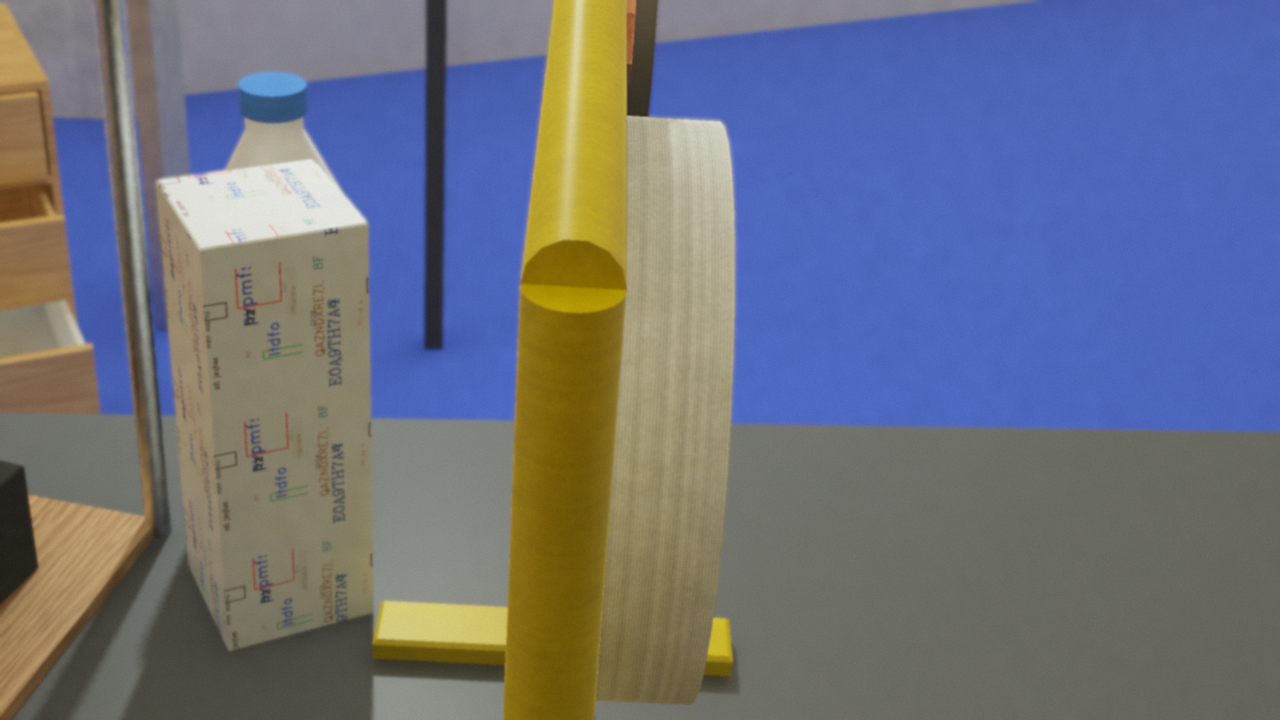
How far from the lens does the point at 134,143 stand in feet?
2.267

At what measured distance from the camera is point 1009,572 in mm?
816

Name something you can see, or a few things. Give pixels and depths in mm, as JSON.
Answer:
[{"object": "box", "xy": [271, 395], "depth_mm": 670}]

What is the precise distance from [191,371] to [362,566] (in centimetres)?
12.2

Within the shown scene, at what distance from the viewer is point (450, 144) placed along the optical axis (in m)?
3.615

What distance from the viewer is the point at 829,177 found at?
11.833 ft

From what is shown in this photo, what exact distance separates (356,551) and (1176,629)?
1.287 feet

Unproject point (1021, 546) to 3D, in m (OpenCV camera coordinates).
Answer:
(0.196, 0.096, 0.835)

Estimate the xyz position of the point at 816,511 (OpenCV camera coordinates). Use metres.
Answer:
(0.092, 0.079, 0.849)

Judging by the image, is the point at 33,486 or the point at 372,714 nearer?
the point at 372,714

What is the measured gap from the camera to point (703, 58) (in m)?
4.213

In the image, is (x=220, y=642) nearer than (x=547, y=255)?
No

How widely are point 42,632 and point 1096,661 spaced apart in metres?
0.478

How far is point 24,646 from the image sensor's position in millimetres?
706

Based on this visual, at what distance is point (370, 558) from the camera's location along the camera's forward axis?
28.99 inches

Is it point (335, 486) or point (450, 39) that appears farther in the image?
point (450, 39)

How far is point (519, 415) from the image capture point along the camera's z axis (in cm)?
20.8

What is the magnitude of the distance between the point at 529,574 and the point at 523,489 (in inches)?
0.51
